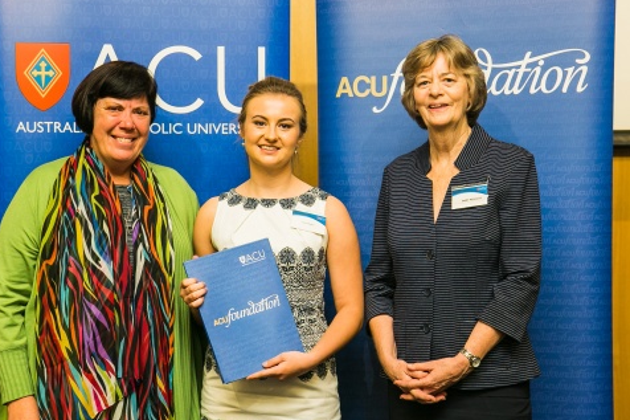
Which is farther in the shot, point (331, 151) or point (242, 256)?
point (331, 151)

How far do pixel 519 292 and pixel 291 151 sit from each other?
78 centimetres

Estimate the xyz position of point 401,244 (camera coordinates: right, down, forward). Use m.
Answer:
(0.25, 0.10, 2.17)

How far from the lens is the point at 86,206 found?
2185 millimetres

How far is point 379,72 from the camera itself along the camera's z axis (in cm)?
277

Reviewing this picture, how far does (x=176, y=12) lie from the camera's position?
2720 millimetres

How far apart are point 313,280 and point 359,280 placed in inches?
6.0

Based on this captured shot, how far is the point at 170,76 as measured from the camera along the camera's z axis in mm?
2726

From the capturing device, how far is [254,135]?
226cm

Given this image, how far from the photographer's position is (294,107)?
228 centimetres

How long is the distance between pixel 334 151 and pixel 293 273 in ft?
2.34

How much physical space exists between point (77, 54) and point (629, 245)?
2.45 metres

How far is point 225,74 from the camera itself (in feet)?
8.96

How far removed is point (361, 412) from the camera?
2.81 meters

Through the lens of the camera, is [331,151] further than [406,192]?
Yes

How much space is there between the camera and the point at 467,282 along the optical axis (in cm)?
209

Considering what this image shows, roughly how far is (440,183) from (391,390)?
2.06 feet

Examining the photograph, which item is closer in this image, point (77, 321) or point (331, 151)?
point (77, 321)

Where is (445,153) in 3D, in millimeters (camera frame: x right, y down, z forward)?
(384, -168, 2238)

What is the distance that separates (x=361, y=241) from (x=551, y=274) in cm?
68

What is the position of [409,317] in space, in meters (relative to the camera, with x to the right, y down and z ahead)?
(0.27, 0.30, 2.16)
